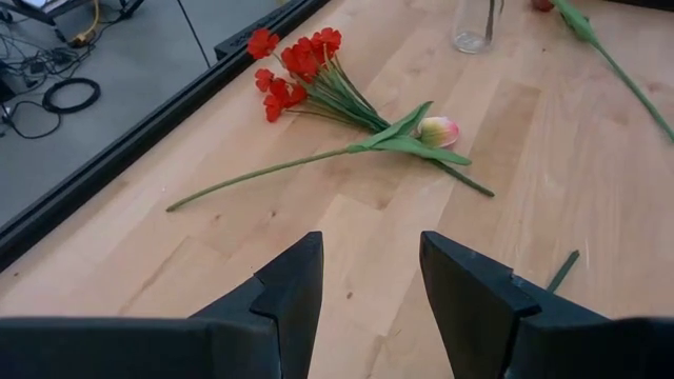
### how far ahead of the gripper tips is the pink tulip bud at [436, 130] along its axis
23.8 cm.

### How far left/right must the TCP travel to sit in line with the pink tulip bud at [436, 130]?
Right: 8.3 cm.

